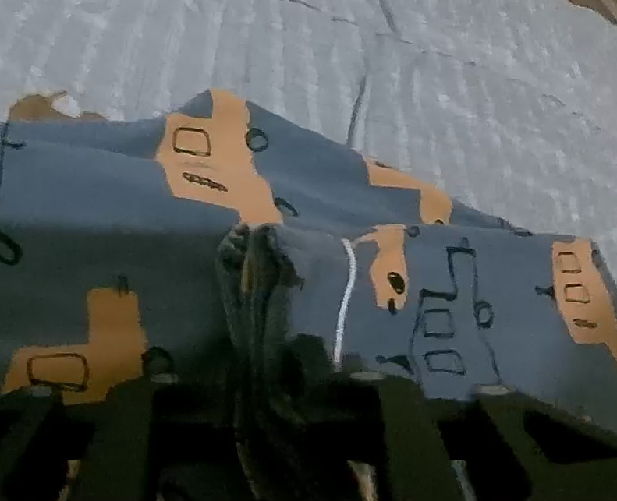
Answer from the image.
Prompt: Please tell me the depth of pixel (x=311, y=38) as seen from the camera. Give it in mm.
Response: Maybe 329 mm.

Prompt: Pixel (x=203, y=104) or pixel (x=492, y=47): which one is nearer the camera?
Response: pixel (x=203, y=104)

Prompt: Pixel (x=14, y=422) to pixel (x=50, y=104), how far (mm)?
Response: I'd say 168 mm.

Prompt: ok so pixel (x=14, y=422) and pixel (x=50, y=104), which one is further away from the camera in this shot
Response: The more distant is pixel (x=50, y=104).

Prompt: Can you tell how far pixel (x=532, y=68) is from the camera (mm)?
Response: That's 436 mm.

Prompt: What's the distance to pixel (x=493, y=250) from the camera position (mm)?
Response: The depth is 250 mm.

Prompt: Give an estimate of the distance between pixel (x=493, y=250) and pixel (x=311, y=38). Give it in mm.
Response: Close to 169 mm.

